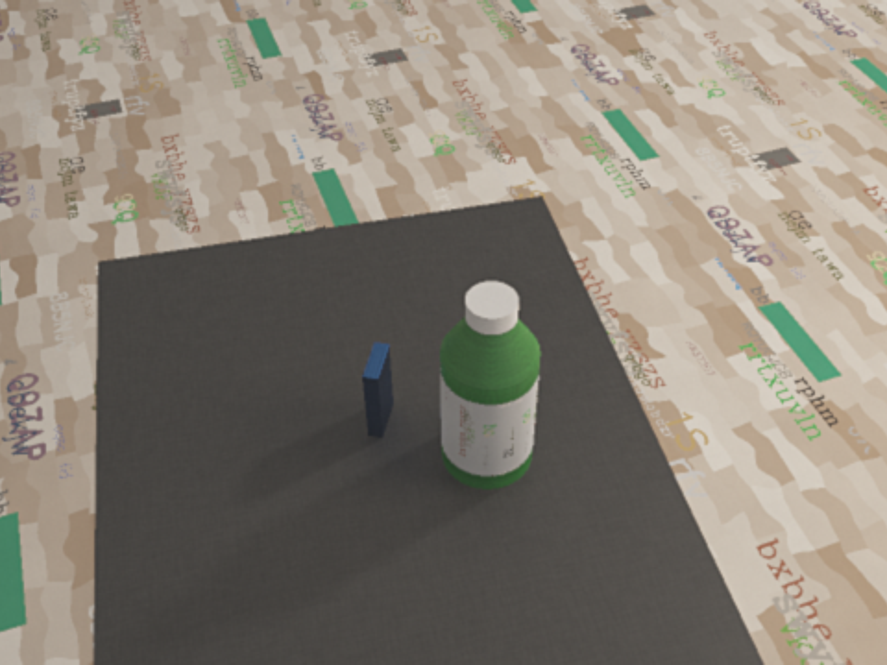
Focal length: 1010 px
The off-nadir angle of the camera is 44 deg.
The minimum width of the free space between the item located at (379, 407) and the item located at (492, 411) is 4.0 centimetres.
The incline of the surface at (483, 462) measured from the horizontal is 90 deg.
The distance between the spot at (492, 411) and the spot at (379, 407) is 9.4 centimetres.
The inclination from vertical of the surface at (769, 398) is 90 deg.
